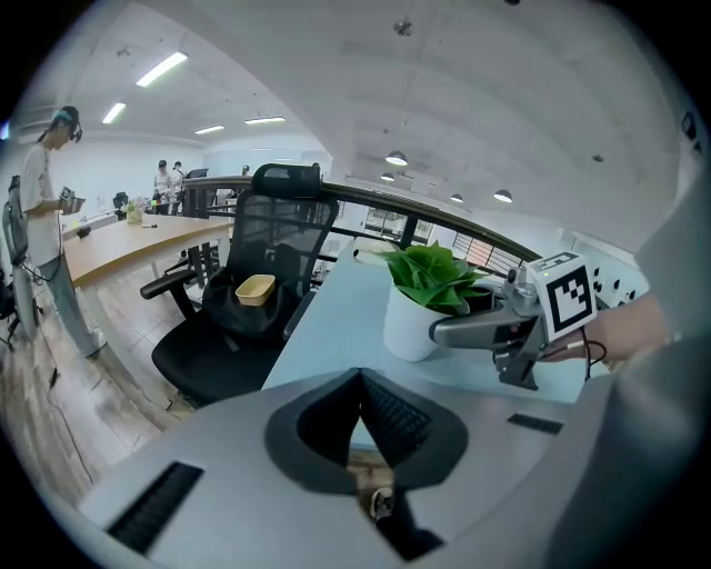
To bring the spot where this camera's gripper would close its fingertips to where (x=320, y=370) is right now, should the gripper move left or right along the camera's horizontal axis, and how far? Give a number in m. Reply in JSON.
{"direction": "left", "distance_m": 0.049}

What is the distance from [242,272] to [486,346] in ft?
2.661

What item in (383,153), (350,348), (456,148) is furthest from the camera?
(383,153)

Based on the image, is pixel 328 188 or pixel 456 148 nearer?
pixel 328 188

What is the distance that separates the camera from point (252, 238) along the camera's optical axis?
664mm

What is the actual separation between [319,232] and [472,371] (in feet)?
2.264

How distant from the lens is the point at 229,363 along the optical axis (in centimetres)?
42.2

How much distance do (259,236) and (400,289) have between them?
716mm

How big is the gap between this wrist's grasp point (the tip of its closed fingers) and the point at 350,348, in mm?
119

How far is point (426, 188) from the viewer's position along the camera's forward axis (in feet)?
17.991

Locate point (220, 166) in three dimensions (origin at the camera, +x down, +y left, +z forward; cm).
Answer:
(-373.9, 422.3, 371.5)

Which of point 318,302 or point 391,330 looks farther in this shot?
point 318,302

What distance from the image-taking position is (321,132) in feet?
8.456

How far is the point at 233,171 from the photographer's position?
3870 millimetres

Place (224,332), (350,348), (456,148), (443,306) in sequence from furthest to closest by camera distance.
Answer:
(456,148), (224,332), (350,348), (443,306)

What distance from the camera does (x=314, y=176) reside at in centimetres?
63.2

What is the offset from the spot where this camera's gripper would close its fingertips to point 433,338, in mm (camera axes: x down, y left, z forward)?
(0, -70, 44)

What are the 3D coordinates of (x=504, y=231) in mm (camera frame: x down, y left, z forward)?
(-1728, -4833, 4198)

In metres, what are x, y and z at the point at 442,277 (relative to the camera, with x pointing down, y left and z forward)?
(-0.008, -0.092, 0.164)

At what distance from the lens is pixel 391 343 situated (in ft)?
0.725

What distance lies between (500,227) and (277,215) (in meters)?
6.597

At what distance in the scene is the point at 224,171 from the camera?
3810 millimetres

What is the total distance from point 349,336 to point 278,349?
0.394 m

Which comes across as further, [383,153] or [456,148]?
[383,153]

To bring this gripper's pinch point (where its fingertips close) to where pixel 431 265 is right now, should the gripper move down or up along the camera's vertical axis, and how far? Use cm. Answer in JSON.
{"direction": "up", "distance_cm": 7.4}

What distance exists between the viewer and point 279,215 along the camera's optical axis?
677 millimetres

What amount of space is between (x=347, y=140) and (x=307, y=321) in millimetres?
5382
